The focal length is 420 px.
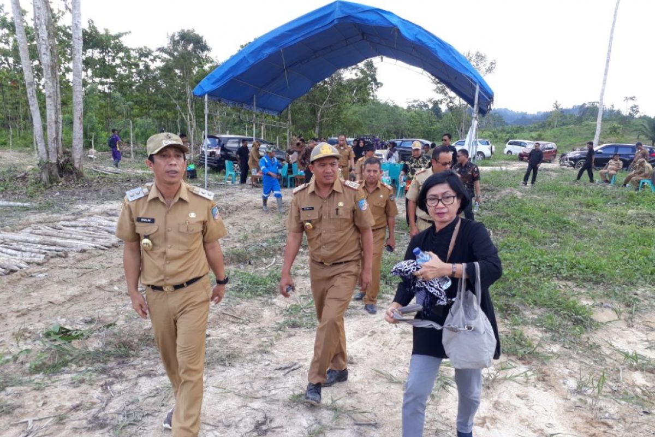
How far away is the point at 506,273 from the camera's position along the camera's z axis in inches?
208

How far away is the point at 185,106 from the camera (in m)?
25.7

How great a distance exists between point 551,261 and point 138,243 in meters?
5.27

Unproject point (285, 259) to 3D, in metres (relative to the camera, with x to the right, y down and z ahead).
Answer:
(-0.31, 0.30, 3.10)

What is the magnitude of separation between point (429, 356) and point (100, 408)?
85.3 inches

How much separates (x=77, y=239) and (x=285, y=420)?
5.44 meters

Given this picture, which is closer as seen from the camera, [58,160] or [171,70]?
[58,160]

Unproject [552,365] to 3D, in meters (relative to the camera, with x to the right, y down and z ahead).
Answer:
(1.82, 1.19, 3.41)

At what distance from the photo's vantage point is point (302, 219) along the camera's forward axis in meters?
3.06

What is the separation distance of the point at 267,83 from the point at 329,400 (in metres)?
12.6

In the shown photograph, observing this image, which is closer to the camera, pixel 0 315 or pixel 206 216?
pixel 206 216

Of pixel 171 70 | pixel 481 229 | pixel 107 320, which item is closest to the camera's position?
pixel 481 229

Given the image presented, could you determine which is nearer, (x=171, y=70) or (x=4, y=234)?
(x=4, y=234)

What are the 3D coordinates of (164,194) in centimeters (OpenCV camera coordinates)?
(-93, -14, 241)

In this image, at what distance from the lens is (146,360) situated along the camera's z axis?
3.38 meters

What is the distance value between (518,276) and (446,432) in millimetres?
3121

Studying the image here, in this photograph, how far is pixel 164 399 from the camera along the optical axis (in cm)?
286

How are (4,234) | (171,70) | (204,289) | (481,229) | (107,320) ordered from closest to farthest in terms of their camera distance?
(481,229) → (204,289) → (107,320) → (4,234) → (171,70)

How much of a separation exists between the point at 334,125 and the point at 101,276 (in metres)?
21.1

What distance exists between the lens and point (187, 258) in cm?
239

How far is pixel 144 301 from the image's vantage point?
8.11 ft

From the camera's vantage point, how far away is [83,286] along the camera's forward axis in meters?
4.92

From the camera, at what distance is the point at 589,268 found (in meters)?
5.50
